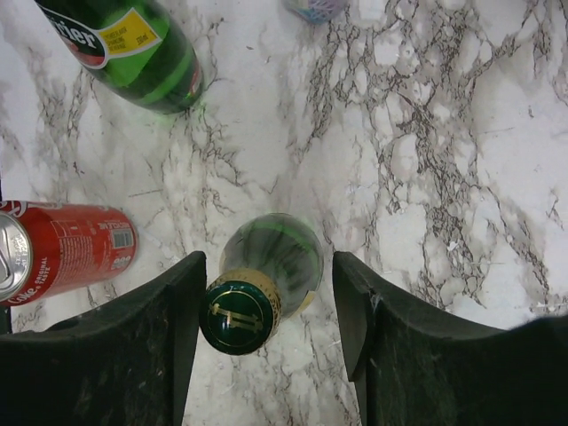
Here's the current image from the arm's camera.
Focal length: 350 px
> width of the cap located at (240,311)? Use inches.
1.1 inches
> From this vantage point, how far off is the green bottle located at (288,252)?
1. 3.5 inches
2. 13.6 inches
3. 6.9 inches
3
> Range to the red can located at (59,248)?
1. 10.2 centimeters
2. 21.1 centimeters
2
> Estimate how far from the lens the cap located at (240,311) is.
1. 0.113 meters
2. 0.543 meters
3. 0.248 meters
1
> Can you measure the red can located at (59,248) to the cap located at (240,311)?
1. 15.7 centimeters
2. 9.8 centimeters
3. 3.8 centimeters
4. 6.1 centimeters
1
